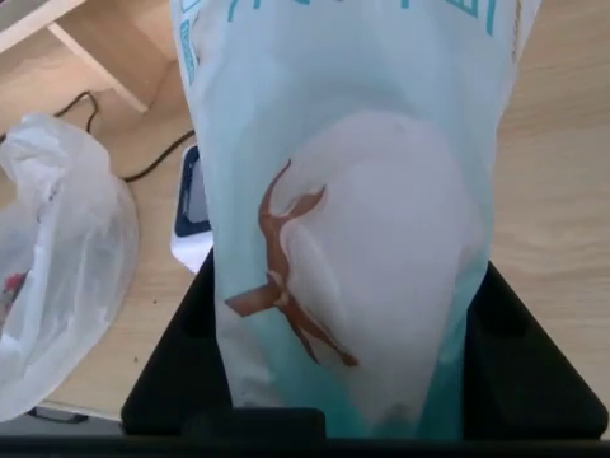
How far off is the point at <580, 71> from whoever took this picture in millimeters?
299

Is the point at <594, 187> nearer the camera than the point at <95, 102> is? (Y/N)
Y

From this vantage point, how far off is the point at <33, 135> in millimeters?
486

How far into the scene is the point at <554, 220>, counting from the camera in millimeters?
257

